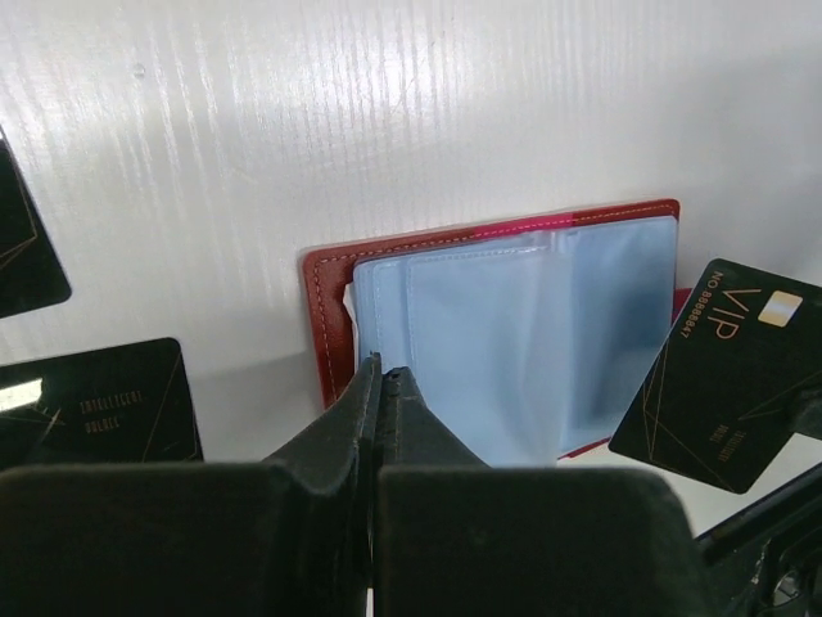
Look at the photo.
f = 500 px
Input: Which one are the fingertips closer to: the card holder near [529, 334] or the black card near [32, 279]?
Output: card holder
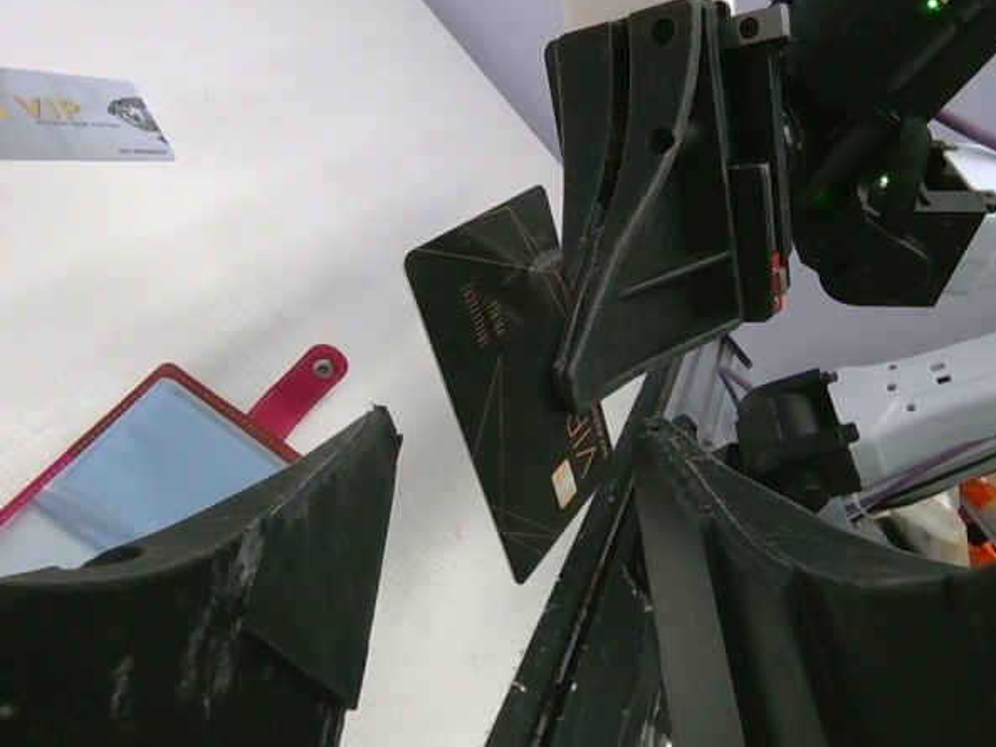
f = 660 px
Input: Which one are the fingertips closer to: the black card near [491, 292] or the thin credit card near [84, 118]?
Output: black card
